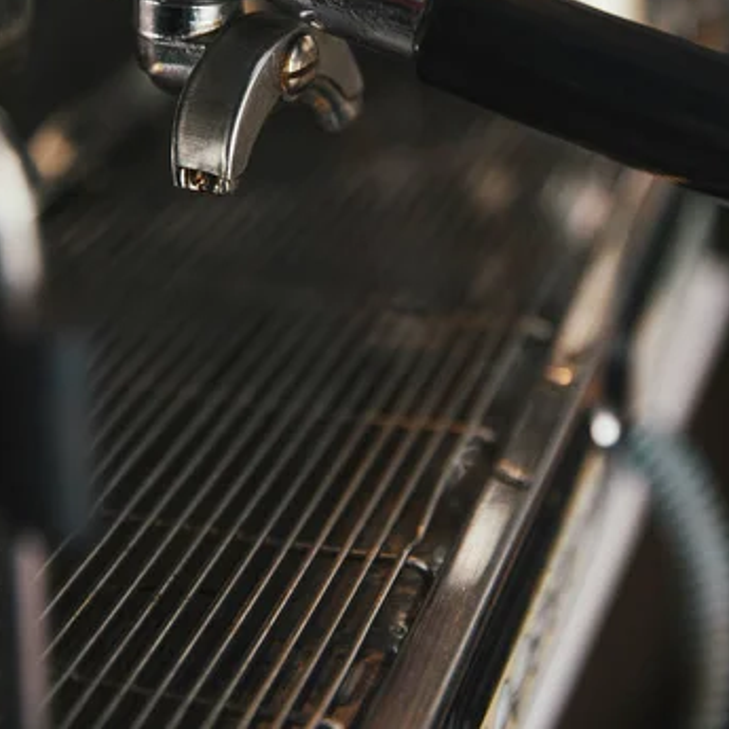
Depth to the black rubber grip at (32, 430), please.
507 millimetres

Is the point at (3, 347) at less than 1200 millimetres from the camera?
yep

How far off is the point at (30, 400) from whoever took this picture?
506 millimetres

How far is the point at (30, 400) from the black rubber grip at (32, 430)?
6 millimetres

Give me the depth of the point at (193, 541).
739 millimetres

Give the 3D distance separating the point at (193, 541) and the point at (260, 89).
145 millimetres

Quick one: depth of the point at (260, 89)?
681 millimetres

